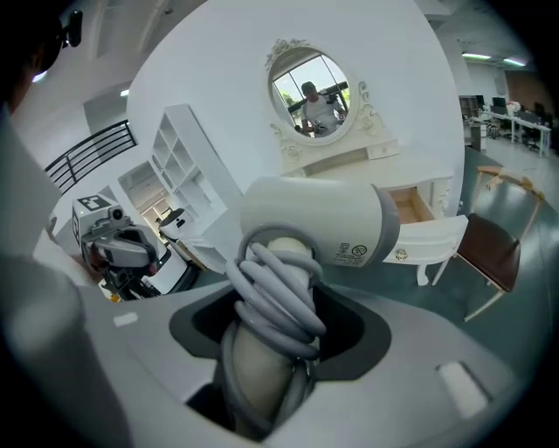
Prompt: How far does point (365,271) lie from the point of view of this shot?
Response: 92.5 centimetres

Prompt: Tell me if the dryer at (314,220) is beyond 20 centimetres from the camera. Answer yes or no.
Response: no

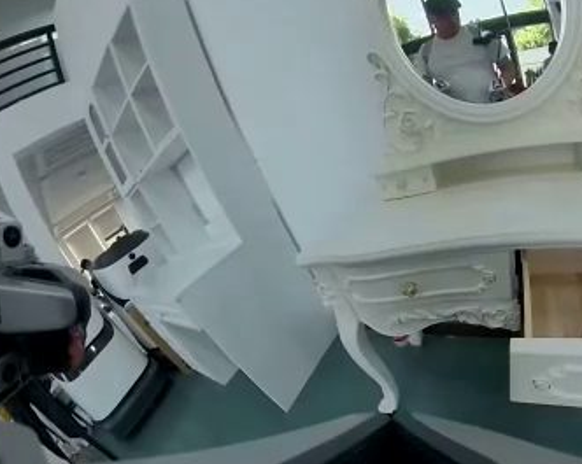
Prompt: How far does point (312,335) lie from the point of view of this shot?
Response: 139.0 centimetres

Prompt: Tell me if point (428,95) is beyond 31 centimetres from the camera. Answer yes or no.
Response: yes

